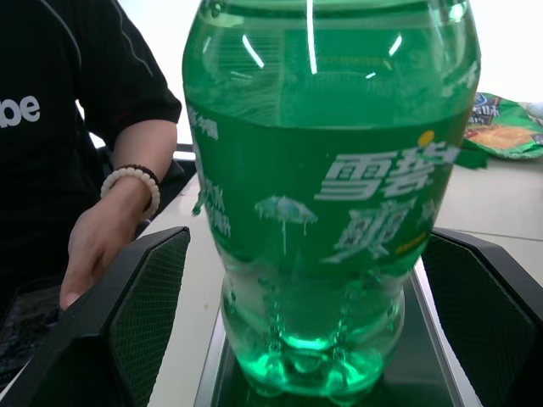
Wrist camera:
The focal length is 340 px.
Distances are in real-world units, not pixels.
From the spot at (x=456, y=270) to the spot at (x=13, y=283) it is 21 inches.
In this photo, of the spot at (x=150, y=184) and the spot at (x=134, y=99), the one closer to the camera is the spot at (x=150, y=184).
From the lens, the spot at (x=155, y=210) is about 18 inches away.
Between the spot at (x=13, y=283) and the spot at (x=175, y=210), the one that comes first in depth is the spot at (x=175, y=210).
